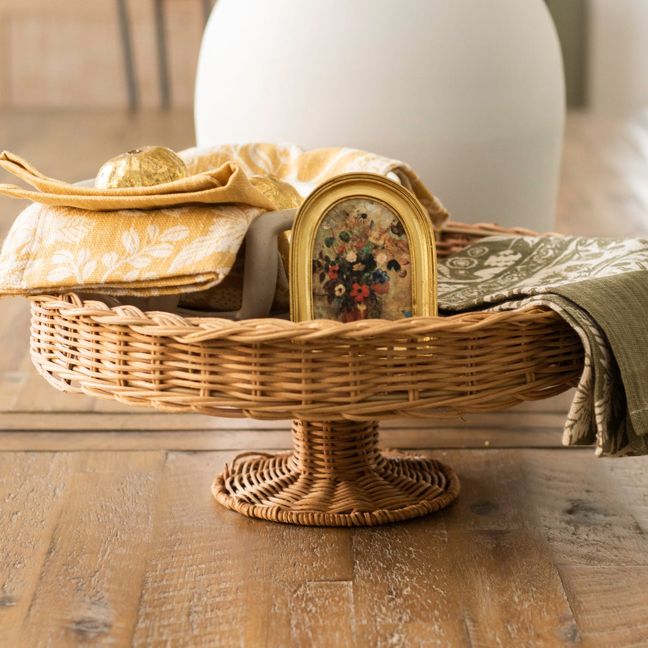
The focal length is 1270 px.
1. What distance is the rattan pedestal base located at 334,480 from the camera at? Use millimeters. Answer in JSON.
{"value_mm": 1059}
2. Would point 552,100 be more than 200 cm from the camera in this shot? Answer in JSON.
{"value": false}
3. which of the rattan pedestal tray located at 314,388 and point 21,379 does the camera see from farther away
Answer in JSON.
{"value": "point 21,379"}
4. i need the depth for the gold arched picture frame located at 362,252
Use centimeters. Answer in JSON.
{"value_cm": 91.4}
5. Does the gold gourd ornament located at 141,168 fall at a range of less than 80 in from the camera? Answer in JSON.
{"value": true}
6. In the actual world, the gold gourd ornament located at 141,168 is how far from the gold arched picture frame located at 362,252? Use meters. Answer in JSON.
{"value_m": 0.178}
